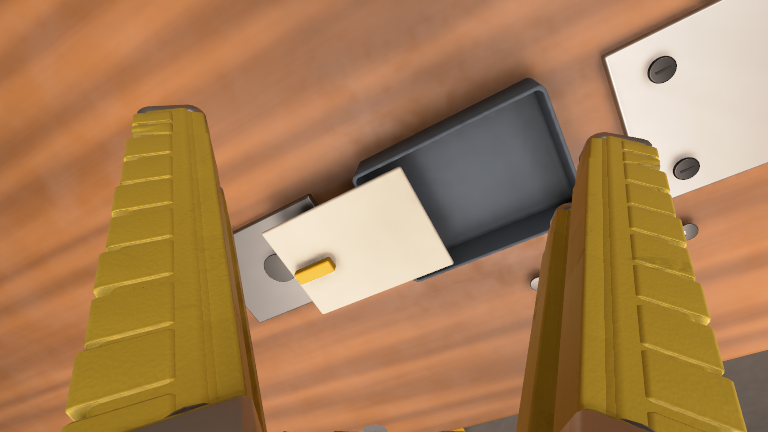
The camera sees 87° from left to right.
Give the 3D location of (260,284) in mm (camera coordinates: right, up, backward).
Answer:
(-122, -67, -399)

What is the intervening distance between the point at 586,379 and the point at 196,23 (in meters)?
0.34

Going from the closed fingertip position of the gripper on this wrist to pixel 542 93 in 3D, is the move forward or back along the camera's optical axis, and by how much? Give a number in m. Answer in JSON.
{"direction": "forward", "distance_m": 0.123}

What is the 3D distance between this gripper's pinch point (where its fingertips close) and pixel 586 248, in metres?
0.07

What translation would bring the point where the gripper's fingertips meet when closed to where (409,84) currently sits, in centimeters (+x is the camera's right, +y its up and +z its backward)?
(1.5, 8.4, -16.0)

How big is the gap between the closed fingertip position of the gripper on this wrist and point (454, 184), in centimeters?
19.9

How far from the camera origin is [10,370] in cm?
50.9

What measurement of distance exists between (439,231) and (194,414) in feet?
1.03

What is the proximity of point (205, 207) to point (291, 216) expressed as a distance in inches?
10.67

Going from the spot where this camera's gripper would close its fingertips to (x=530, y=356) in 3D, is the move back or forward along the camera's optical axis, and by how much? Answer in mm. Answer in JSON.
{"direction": "back", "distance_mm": 34}

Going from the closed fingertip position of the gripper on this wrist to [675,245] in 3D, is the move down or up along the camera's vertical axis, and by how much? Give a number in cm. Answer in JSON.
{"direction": "down", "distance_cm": 2.3}

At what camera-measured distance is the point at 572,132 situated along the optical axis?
1.024ft

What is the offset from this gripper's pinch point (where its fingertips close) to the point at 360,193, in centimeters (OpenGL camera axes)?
(-2.2, 0.1, -16.2)

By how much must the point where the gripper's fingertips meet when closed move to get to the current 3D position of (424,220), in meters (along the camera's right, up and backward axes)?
(0.027, -0.019, -0.168)

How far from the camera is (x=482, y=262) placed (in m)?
0.37

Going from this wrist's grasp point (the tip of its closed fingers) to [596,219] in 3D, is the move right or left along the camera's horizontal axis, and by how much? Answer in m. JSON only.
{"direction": "right", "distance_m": 0.048}

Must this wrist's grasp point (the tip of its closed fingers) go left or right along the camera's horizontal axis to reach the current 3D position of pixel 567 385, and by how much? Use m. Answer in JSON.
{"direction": "right", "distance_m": 0.028}

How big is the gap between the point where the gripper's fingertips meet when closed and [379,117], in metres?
0.18

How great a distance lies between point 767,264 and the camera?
13.75 inches

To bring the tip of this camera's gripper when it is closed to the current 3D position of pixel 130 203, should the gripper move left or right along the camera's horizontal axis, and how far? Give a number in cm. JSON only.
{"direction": "left", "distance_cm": 6.0}
